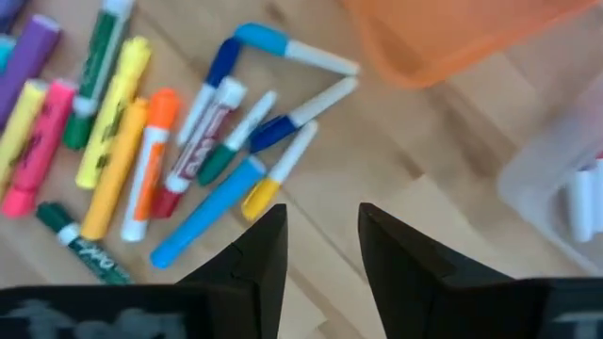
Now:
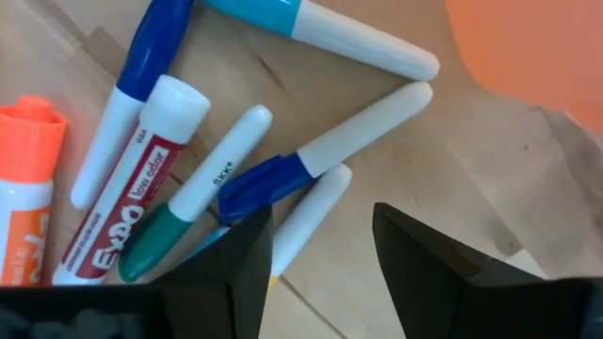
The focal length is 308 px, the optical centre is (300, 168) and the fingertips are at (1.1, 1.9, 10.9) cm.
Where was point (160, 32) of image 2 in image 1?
[226, 57]
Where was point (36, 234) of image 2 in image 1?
[160, 155]
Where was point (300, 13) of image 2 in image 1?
[288, 45]
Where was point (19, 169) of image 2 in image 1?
[158, 121]
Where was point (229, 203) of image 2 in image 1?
[255, 140]
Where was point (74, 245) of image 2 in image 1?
[179, 160]
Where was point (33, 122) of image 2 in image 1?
[166, 99]
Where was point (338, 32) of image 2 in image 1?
[306, 53]
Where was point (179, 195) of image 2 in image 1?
[230, 137]
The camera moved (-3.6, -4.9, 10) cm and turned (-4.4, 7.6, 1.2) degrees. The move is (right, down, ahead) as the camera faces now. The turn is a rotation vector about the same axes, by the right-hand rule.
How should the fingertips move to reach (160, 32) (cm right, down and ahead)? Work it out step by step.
Match in image 1: (226, 57)
Lens distortion: small, but the parallax is too slight for a reliable depth
Depth ≈ 9.8 cm
Right of the camera = (x − centre x) × depth ÷ focal length = (160 − 300) × 9.8 ÷ 308 = -4.5 cm
Down from the camera = (y − centre y) × depth ÷ focal length = (32 − 168) × 9.8 ÷ 308 = -4.3 cm
From the fingertips = (right, down, depth) − fingertips = (-4.5, -4.3, 9.8) − (1.1, 1.9, 10.9) = (-5.6, -6.2, -1.1) cm
Would closing now pinch that exact spot? no
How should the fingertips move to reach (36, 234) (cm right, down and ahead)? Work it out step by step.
Match in image 1: (160, 155)
Lens distortion: small
With the camera's turn undone = (160, 155) rotated by (4.4, -7.6, -1.2) degrees = (106, 133)
Shift in y = 133 − 234 = -101 px
Pixels from centre = 133 − 168 = -35 px
Depth = (focal length × move down − pixels from centre × move ahead) ÷ shift = (308 × (-4.9) − (-35) × 10) ÷ (-101) = (-1509.2 − (-350)) ÷ (-101) = -1159.2 ÷ (-101) = 11.5 cm
Right of the camera = (x − centre x) × depth ÷ focal length = (36 − 300) × 11.5 ÷ 308 = -9.9 cm
Down from the camera = (y − centre y) × depth ÷ focal length = (234 − 168) × 11.5 ÷ 308 = 2.5 cm
From the fingertips = (right, down, depth) − fingertips = (-9.9, 2.5, 11.5) − (1.1, 1.9, 10.9) = (-11.0, 0.6, 0.6) cm
Would closing now pinch that exact spot? no
